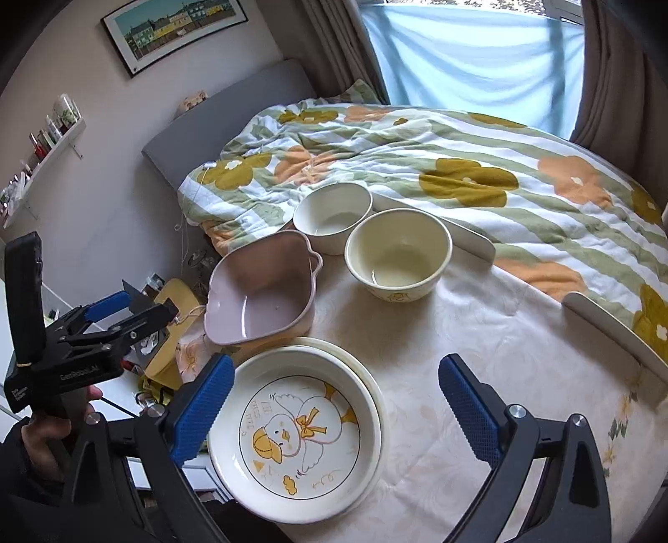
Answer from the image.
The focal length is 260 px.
Estimate the camera's range to the spot at column 184, row 189.
84.3 cm
What is the true 3D distance from the spot at column 479, row 404 to the spot at column 459, row 473?
16.3 cm
What distance separates the spot at column 184, row 189 from the spot at column 233, row 95?
58.1 cm
How far is the spot at column 376, row 392 from the spot at column 400, row 320?
8.8 cm
